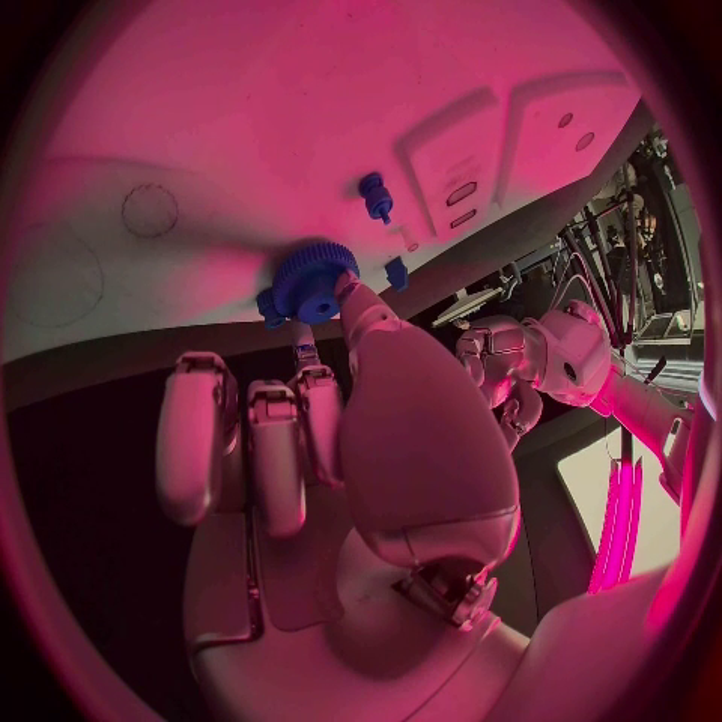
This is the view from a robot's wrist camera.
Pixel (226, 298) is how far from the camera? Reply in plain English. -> Roughly 12.2 cm.
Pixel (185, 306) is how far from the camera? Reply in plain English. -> Roughly 10.2 cm.
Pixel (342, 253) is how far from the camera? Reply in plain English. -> Roughly 12.1 cm.
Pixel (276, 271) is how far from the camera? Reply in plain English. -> Roughly 12.5 cm.
